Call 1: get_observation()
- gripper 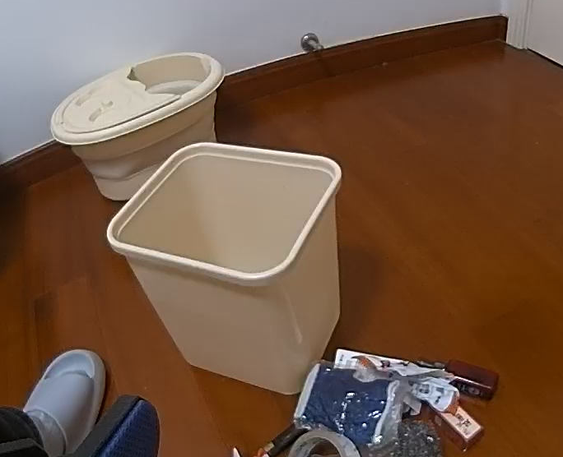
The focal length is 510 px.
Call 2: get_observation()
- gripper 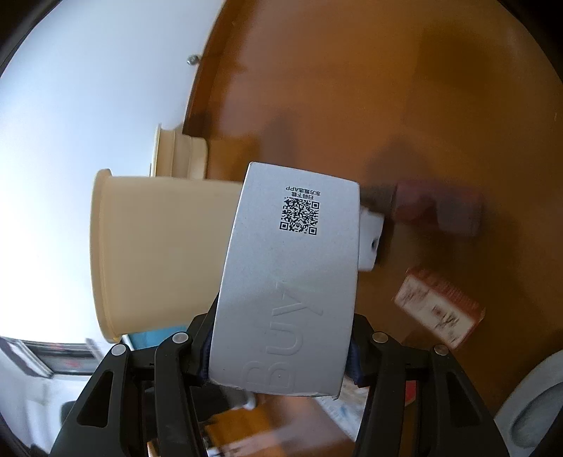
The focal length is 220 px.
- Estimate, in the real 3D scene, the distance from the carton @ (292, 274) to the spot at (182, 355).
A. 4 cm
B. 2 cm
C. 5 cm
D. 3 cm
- C
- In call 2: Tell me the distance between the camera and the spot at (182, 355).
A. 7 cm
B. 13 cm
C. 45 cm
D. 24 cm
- A
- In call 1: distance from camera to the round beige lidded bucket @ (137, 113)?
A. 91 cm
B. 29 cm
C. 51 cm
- A
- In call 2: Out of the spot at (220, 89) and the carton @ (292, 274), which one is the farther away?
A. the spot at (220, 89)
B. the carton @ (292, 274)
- A
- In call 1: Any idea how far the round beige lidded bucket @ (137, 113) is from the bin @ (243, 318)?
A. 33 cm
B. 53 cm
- B
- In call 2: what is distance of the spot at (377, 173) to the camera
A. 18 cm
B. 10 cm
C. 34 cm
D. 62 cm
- A
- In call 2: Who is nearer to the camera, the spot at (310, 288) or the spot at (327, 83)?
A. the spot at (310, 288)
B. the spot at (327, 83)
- A
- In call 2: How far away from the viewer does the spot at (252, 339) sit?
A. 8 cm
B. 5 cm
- A
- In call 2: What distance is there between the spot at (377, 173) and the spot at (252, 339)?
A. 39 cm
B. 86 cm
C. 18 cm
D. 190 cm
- C
